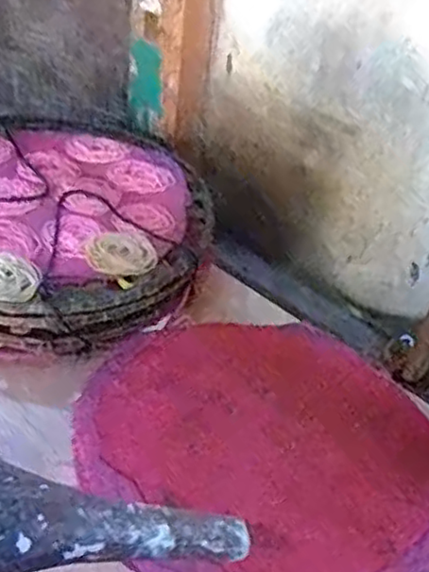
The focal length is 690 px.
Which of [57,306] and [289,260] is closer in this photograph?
[57,306]

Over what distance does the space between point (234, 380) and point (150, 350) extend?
0.104 metres

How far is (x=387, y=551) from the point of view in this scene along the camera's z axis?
634mm

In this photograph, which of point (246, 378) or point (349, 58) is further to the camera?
point (349, 58)

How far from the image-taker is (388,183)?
36.28 inches

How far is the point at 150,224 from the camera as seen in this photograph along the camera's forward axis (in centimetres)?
86.0

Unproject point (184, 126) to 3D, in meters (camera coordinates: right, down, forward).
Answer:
(-0.047, -0.244, 1.089)

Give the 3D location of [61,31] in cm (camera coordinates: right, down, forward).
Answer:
(-29.7, -48.9, 136.1)

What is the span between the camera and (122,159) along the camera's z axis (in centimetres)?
96.0

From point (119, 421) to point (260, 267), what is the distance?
1.416ft

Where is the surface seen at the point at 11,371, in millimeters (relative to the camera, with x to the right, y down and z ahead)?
(-234, 99, 773)

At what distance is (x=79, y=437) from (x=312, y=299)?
1.616 feet

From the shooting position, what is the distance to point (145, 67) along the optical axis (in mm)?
1077

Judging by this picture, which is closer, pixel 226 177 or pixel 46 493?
pixel 46 493

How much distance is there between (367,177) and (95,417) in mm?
484

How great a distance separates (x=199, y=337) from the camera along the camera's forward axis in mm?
835

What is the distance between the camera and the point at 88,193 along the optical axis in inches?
34.65

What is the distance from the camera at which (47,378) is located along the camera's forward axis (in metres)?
0.762

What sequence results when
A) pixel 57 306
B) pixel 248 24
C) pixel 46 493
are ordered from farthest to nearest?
pixel 248 24, pixel 57 306, pixel 46 493

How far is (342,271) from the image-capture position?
1.034m

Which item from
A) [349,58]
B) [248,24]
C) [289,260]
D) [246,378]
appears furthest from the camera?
[289,260]

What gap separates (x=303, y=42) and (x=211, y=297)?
0.355m

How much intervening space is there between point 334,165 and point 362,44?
0.161 meters
